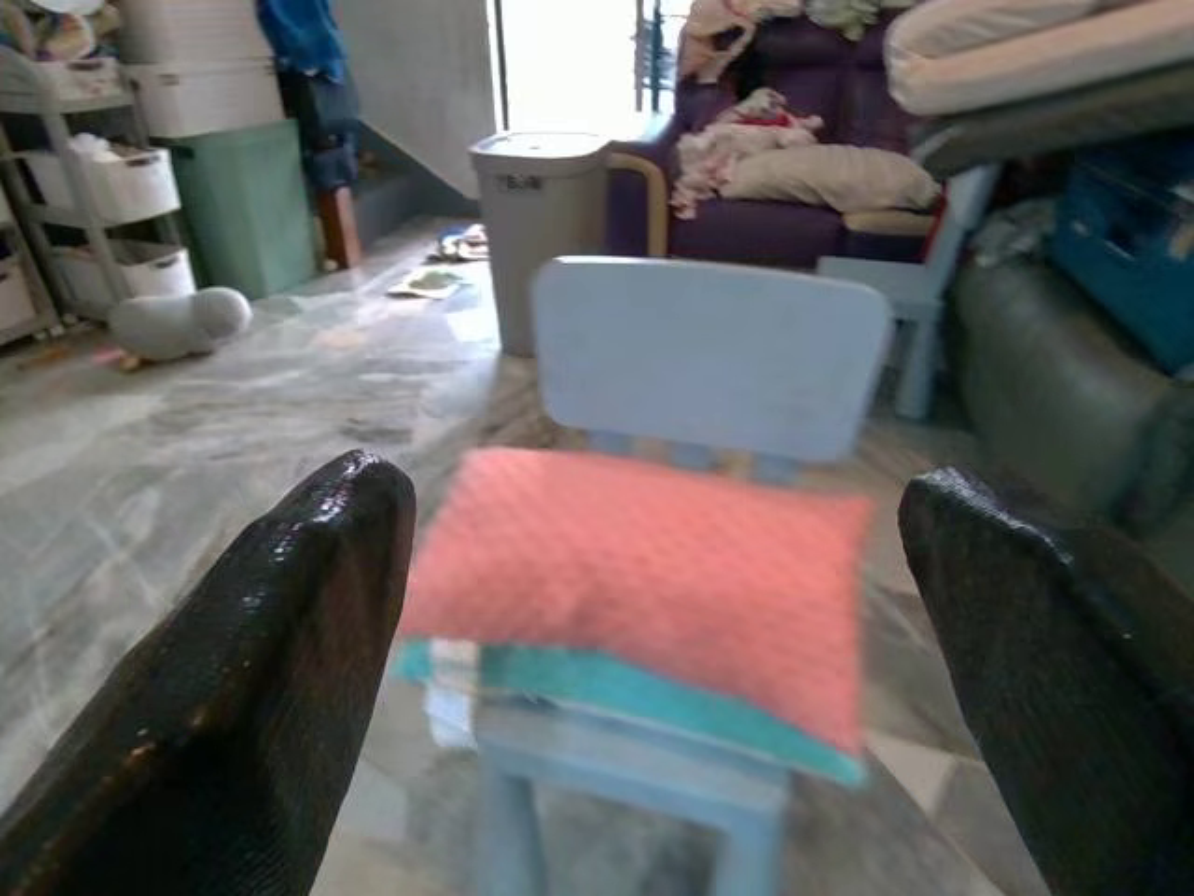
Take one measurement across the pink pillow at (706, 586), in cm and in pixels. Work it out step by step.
Physical size ≈ 39.3 cm
Edge pixels: (439, 517), (857, 626)
Size in pixels = sqrt((857 - 439)^2 + (626 - 517)^2) = 432 px
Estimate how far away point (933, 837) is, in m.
0.898
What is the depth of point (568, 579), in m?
0.652
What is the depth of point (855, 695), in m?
0.609
